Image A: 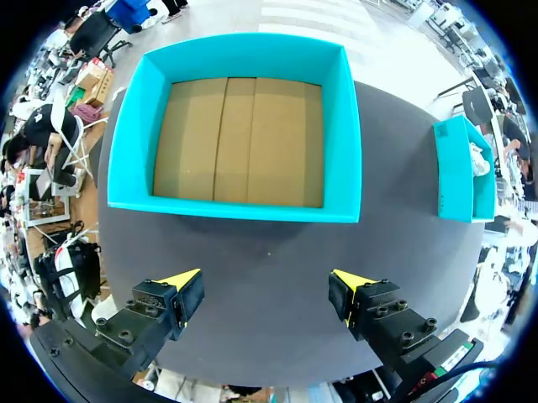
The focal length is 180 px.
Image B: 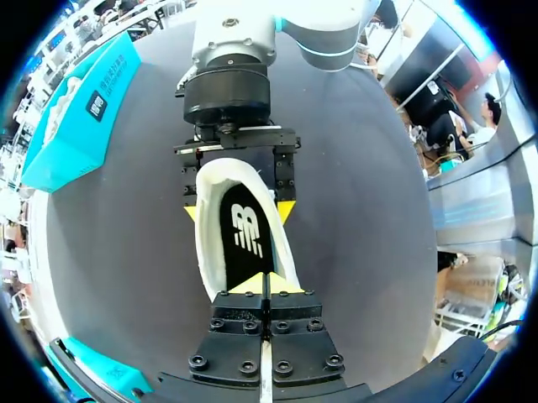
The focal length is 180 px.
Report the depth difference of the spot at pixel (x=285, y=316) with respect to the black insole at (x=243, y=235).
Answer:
-115 mm.
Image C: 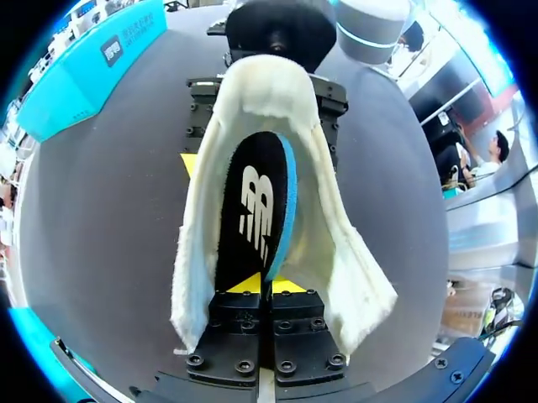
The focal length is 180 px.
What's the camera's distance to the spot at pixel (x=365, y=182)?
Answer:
194 mm.
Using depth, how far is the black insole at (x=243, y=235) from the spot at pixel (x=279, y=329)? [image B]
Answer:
132 mm.
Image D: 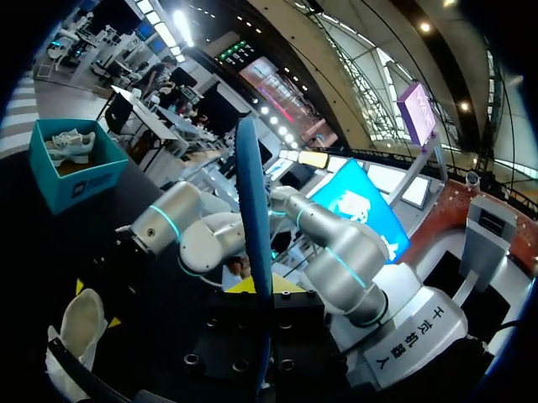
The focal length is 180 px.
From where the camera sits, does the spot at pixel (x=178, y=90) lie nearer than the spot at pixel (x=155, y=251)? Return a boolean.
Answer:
False
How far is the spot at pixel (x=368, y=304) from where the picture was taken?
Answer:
328 mm.
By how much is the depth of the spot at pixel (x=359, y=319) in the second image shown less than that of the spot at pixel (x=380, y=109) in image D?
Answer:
3759 mm.
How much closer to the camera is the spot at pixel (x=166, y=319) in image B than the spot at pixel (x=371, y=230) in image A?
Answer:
159 mm.
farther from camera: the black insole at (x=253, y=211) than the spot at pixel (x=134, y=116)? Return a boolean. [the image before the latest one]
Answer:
False
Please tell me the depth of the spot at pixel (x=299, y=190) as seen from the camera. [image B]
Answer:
241 mm.
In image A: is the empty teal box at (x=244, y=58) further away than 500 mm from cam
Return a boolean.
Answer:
False
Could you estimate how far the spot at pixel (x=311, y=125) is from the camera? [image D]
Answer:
6045 mm.
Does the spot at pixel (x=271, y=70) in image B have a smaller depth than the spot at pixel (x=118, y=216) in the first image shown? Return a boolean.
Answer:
True
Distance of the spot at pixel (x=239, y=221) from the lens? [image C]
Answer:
98 mm.
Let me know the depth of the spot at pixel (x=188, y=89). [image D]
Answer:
4599 mm.
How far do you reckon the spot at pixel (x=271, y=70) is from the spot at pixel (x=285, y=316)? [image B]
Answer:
394 mm.
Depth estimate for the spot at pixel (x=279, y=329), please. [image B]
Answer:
61 mm.
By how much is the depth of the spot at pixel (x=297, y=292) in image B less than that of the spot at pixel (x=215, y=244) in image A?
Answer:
258 mm.
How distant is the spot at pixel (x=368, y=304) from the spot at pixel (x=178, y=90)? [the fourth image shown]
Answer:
6584 mm.
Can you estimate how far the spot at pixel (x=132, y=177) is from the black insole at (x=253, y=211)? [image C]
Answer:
155 mm.
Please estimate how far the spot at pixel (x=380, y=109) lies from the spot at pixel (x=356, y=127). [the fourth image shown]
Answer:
1301 mm.
